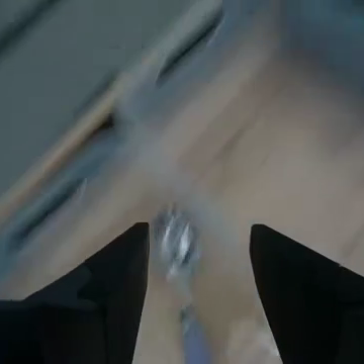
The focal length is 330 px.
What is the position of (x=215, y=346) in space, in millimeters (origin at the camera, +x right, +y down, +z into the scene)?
(22, 108, 215)

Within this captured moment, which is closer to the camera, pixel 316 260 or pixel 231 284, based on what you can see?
pixel 316 260

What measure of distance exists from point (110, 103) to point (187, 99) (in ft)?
0.202

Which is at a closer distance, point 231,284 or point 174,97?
point 231,284

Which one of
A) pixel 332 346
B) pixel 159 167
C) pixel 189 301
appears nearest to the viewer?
pixel 332 346

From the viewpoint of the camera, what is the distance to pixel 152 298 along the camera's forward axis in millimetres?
224

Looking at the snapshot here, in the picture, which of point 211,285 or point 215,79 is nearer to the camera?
point 211,285

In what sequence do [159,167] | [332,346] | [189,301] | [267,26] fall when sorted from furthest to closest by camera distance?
[267,26]
[159,167]
[189,301]
[332,346]

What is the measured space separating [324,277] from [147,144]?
0.197m

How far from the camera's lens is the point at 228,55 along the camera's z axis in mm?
271

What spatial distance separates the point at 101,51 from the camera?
28.1cm

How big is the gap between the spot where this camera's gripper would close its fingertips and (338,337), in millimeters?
54

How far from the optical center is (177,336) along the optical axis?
21.6cm

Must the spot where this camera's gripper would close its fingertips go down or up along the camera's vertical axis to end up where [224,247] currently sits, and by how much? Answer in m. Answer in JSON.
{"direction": "down", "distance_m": 0.026}

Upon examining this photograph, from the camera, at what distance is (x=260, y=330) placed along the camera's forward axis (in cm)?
21.6

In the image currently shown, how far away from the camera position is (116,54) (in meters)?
0.279

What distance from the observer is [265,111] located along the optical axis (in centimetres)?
25.6

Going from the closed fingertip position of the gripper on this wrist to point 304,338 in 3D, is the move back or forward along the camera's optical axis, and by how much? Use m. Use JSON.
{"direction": "back", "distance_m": 0.036}

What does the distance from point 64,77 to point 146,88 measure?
85 millimetres

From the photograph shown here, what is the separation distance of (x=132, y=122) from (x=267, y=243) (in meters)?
0.184

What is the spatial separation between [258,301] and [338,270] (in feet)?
0.527

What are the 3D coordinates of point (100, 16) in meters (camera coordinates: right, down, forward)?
(-0.073, -0.148, 0.292)

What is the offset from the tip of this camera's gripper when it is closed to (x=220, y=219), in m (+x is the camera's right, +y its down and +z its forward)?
(0.019, 0.006, 0.126)

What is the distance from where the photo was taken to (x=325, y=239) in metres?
0.229

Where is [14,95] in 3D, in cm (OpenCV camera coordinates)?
(-14.4, -7.4, 27.8)

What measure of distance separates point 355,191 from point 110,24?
0.243m

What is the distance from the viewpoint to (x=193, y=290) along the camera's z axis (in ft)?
0.735
